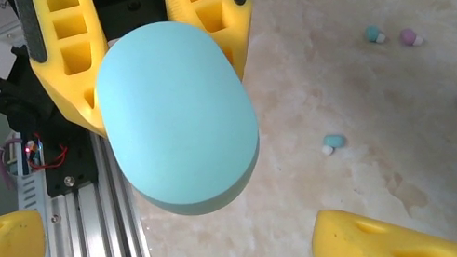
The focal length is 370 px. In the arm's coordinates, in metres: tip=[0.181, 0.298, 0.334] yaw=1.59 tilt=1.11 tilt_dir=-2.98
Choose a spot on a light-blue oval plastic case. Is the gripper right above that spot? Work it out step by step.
Light-blue oval plastic case: pixel (178, 112)
Where the gripper would land: (179, 228)
Error right in the image ≈ 0.004 m
Error up in the image ≈ 0.025 m
Image right, in the arm's axes = (cos(yaw), sin(yaw)) = (cos(1.59), sin(1.59)) = (-0.019, 1.000)
Image up, in the arm's axes = (-sin(yaw), cos(yaw)) = (-1.000, -0.019)
Move = error right · image right + error up · image up = 0.004 · (-0.019, 1.000) + 0.025 · (-1.000, -0.019) = (-0.025, 0.004) m
Goal = tip + move = (0.181, 0.298) + (-0.025, 0.004) = (0.156, 0.302) m
Distance to move = √((-0.025)² + 0.004²) = 0.025 m
Lined up (within 0.02 m)? 0.025 ≥ 0.02, so no
